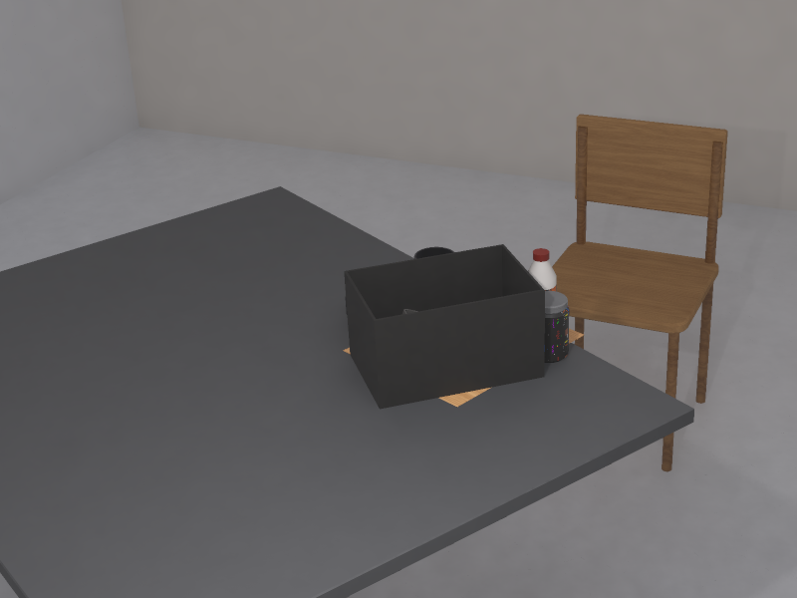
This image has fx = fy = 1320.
[INFO] depth order the surface at column 493, row 317 vs the surface at column 577, row 312 - farther: surface at column 577, row 312
[INFO] shallower of the surface at column 448, row 294 and the surface at column 187, row 29: surface at column 448, row 294
[INFO] measured depth of the surface at column 401, row 351 (m): 2.2
[INFO] shallower of the surface at column 189, row 149 and the surface at column 56, row 394: surface at column 56, row 394
